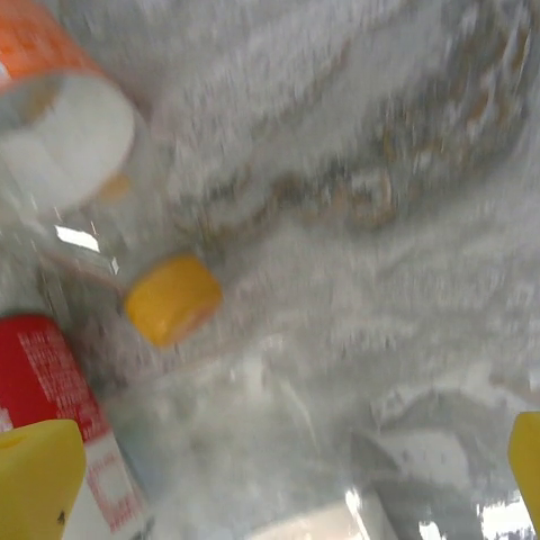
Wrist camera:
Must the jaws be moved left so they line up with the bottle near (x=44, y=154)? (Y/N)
Y.
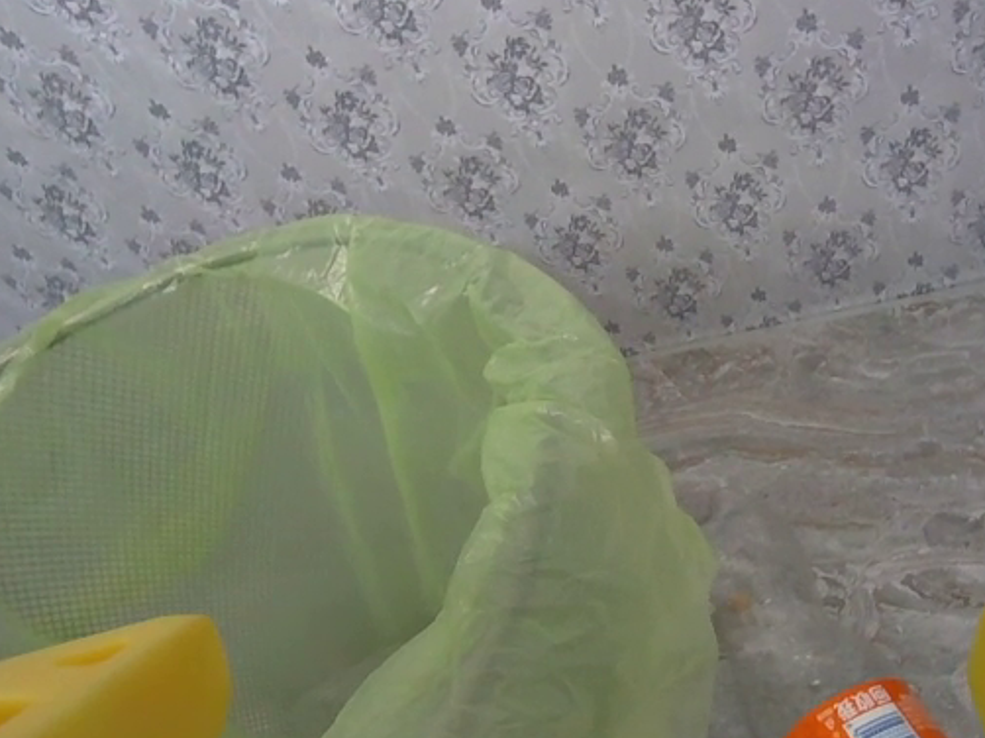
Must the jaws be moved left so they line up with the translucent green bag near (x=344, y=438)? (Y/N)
Y.
